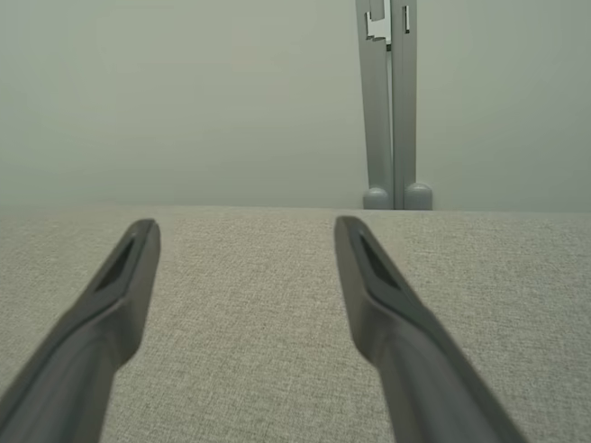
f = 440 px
Tell me whether pixel (171,415) is closer to the camera than pixel (550,17). (Y/N)
Y
How far off is pixel (322,87) from whoever took this picture (cm)?
~61.0 centimetres
Pixel (129,33) or pixel (586,9), farther from camera?
pixel (129,33)
Determine whether pixel (546,45) is located at a distance greater than 30 centimetres from the camera. (Y/N)
Y
camera to pixel (361,102) distance pls
Report lengths in cm.
~61.3 centimetres
Pixel (322,87) to pixel (171,415), how far (cm)?
~48.4 centimetres
